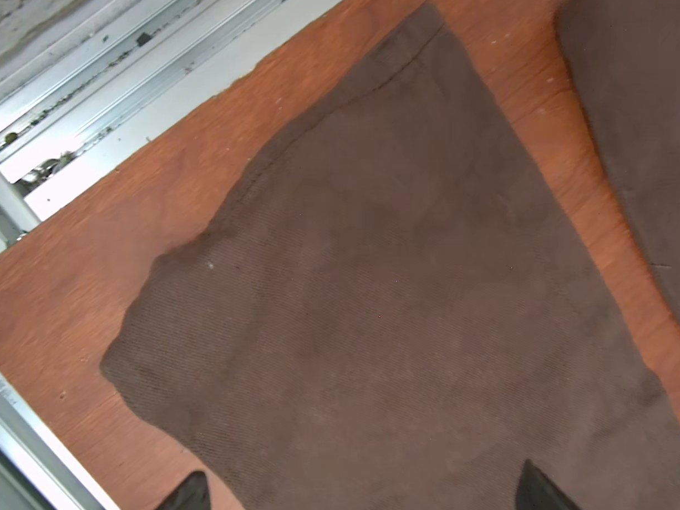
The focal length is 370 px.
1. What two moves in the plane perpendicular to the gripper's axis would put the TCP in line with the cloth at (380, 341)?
right by 1.0 cm and down by 3.1 cm
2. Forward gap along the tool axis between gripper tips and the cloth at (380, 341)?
~9.9 cm
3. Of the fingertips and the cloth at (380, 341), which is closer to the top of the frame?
the cloth at (380, 341)
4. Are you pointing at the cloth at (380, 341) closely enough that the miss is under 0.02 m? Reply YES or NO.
NO
